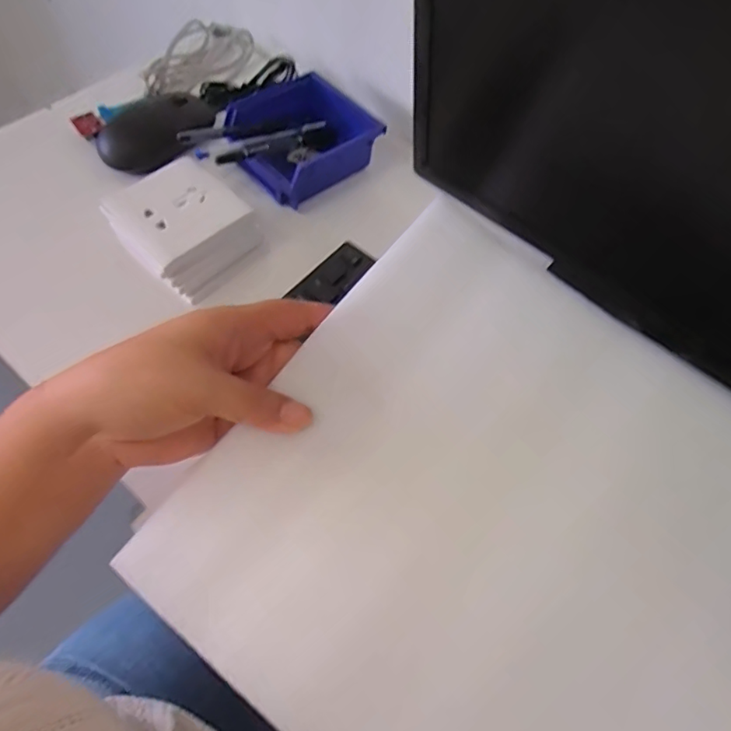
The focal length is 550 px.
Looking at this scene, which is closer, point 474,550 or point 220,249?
point 474,550

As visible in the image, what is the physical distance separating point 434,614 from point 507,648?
3.6cm

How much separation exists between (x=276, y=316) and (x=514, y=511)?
15.5 cm

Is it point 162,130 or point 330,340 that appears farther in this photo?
point 162,130

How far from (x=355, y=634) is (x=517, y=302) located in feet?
0.62

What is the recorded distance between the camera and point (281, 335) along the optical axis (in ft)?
0.97

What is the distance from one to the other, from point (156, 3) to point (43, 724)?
1.07 m

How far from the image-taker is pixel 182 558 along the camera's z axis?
0.832ft

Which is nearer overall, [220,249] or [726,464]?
[726,464]

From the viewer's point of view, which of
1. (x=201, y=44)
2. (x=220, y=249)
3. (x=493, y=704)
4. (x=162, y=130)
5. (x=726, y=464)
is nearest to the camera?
(x=493, y=704)

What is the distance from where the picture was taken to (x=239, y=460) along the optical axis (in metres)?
0.27

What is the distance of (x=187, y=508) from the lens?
261mm

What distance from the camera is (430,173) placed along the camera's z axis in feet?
1.45

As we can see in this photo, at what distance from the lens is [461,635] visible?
0.26 m

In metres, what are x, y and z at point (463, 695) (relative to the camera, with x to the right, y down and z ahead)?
(0.044, 0.149, 0.249)

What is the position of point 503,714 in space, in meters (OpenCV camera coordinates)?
(0.061, 0.155, 0.246)

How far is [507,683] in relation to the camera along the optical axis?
0.819 ft

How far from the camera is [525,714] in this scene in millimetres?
245

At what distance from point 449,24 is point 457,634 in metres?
0.38

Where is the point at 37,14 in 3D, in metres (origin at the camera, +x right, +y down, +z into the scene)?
(-0.439, -0.471, 0.740)

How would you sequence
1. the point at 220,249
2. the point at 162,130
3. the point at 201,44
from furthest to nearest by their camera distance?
the point at 201,44
the point at 162,130
the point at 220,249

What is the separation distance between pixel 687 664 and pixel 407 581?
0.13 meters

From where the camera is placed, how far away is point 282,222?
0.47 metres
